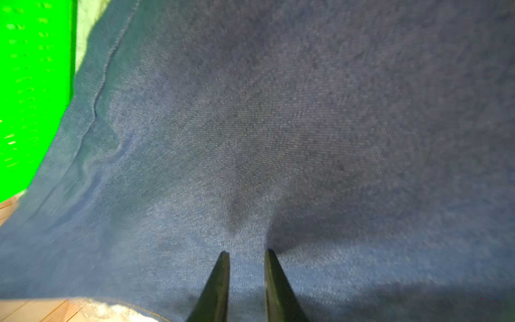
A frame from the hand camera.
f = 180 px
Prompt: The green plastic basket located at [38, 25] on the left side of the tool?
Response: yes

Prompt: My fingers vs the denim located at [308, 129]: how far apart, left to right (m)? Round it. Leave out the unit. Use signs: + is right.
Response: 0.03

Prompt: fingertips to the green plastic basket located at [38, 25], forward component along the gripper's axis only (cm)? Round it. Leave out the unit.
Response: 6

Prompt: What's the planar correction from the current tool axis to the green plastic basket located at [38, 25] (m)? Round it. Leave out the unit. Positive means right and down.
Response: (-0.12, -0.10)

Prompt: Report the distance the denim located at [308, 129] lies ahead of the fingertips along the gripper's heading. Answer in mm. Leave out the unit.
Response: 12

